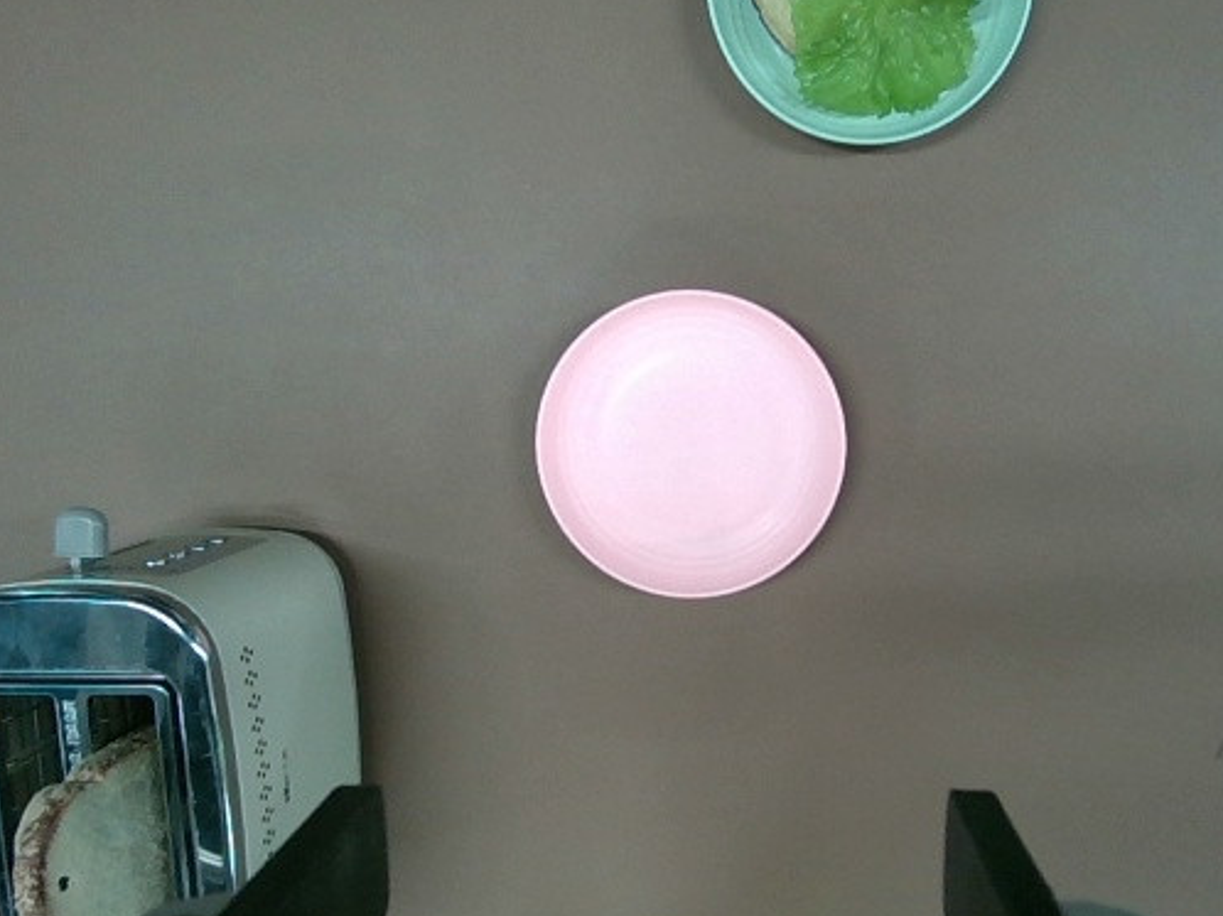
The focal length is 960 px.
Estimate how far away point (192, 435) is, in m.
0.643
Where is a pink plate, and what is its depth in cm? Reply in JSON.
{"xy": [688, 443], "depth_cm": 63.4}
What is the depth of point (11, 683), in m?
0.484
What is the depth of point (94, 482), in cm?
64.9
